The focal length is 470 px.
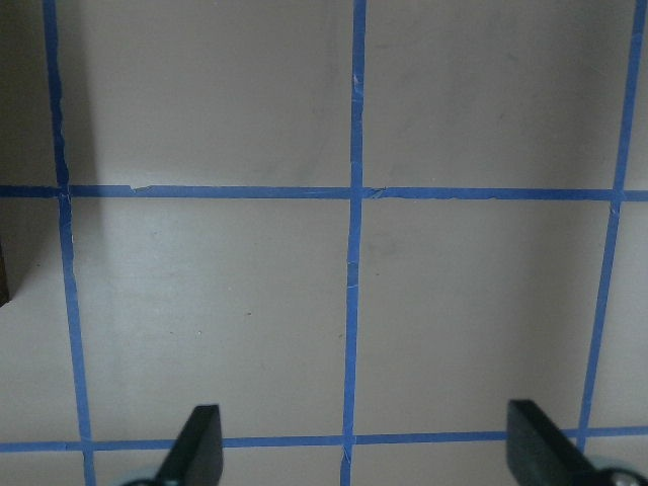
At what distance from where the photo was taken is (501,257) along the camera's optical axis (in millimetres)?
444

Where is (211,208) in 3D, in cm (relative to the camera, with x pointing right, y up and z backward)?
(-10.2, 3.1, -41.8)

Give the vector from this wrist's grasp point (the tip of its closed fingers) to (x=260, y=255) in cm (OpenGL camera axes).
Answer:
(-7.1, 4.6, -26.9)

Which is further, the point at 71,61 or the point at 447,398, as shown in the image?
the point at 447,398

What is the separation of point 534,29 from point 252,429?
0.449 m

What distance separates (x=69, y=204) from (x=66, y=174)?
0.083 ft

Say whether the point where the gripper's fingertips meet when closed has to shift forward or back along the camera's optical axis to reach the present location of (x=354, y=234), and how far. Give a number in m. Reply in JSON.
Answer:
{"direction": "forward", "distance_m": 0.271}

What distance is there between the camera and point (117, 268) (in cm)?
42.3

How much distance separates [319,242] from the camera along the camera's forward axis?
43.1 cm

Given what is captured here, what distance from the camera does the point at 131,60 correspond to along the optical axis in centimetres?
38.9

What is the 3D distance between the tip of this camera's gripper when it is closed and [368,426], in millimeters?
337

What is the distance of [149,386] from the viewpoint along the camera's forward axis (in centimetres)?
44.8

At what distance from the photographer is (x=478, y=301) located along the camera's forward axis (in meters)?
0.451

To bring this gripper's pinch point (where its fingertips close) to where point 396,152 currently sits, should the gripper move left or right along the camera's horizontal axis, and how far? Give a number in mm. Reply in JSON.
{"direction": "right", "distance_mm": 51}

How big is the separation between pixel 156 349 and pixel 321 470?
0.674 feet

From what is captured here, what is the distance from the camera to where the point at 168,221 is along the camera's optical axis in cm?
41.8

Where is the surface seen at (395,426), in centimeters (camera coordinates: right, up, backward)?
(7.0, -18.5, -47.3)

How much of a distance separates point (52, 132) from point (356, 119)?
0.258 metres

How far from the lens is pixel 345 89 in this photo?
0.405 meters

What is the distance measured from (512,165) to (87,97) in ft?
1.225

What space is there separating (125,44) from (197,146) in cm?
9.9

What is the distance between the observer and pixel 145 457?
1.516 feet

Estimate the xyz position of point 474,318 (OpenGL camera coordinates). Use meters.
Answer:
(0.143, -0.073, -0.455)
